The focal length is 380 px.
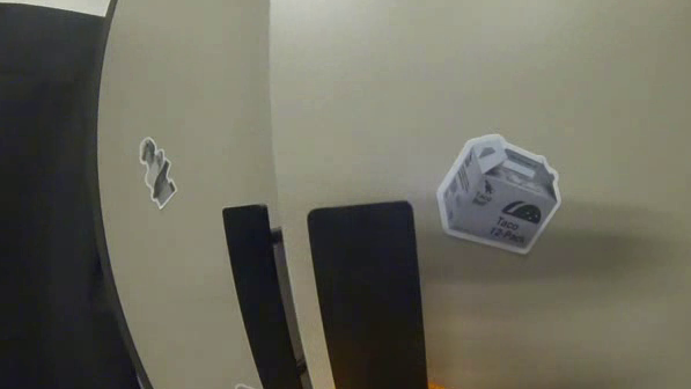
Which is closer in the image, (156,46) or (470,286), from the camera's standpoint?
(470,286)

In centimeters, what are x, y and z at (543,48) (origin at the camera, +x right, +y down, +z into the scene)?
(6.9, -6.3, 11.1)

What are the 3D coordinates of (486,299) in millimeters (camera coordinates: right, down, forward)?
(50, 42, 120)

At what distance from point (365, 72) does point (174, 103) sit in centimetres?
11.8

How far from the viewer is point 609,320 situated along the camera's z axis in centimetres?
10.5

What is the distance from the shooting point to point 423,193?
126 millimetres

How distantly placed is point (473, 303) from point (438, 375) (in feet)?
0.122

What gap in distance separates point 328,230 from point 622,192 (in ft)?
0.337

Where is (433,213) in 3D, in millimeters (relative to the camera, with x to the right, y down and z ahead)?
(30, 7, 126)

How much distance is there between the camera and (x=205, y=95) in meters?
0.178

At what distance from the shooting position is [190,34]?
18.1cm

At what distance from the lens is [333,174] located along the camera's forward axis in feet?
0.438

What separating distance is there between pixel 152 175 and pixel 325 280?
148mm

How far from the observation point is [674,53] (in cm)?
9.3

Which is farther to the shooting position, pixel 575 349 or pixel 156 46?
pixel 156 46

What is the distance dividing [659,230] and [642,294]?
2.8 centimetres

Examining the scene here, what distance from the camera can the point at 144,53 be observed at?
0.640 feet

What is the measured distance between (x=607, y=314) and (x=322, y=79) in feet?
0.480

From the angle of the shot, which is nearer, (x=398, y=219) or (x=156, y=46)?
(x=398, y=219)

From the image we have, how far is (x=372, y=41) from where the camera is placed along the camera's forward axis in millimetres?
129

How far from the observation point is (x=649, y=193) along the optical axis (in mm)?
101
